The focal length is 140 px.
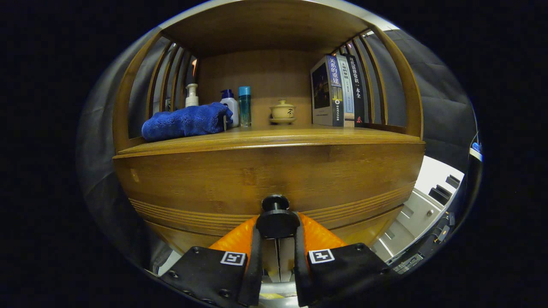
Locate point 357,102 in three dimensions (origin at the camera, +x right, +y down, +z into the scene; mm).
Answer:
(212, -176, 303)

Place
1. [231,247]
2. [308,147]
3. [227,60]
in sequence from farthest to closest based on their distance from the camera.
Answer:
1. [227,60]
2. [308,147]
3. [231,247]

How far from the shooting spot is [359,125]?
0.326 metres

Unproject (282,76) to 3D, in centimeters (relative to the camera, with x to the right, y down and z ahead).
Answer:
(1.5, -34.8, 42.7)

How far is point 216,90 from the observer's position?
423 millimetres

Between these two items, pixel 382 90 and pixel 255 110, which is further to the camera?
pixel 255 110

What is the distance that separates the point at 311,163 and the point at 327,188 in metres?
0.042

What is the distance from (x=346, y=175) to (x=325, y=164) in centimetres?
3.5

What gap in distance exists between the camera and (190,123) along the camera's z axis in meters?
0.194

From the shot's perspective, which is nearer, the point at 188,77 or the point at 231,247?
the point at 231,247

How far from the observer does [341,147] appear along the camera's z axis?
0.139 m

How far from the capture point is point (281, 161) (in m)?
0.139

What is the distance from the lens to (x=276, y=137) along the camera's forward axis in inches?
5.57

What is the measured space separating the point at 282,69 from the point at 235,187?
0.503 metres

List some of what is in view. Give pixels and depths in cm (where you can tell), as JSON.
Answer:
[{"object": "slim blue bottle", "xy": [245, 107], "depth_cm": 38.5}, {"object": "wooden countertop", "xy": [325, 134]}, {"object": "round black knob", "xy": [275, 218], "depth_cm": 11.6}, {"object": "folded blue towel", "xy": [186, 122], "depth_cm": 18.9}, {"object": "lidded tea bowl", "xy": [282, 112], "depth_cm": 39.2}, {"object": "pump bottle", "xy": [192, 96], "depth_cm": 34.3}]

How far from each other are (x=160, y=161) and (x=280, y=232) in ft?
0.552

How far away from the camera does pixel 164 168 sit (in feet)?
0.433

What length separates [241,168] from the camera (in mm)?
138
